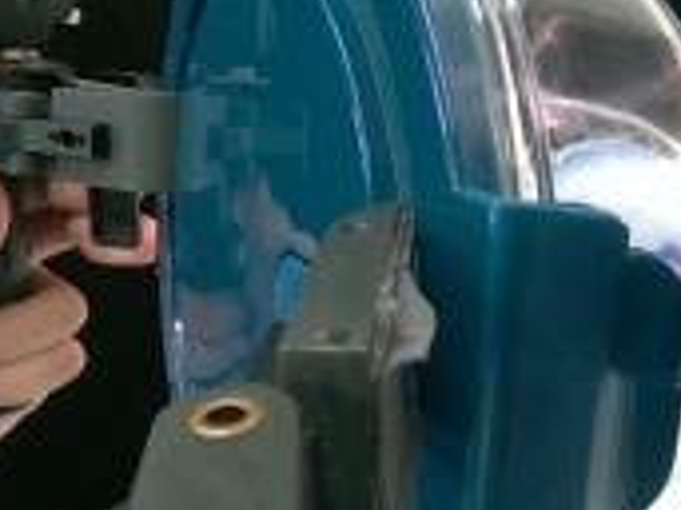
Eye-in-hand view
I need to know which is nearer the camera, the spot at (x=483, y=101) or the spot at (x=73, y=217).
The spot at (x=483, y=101).
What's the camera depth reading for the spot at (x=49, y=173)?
About 8.7 inches.
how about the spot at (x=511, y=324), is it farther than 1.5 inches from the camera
Yes.
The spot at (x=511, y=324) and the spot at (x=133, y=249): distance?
About 8.9 inches.
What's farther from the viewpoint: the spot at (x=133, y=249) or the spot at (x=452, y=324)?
The spot at (x=133, y=249).
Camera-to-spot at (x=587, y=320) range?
About 3.5 inches.
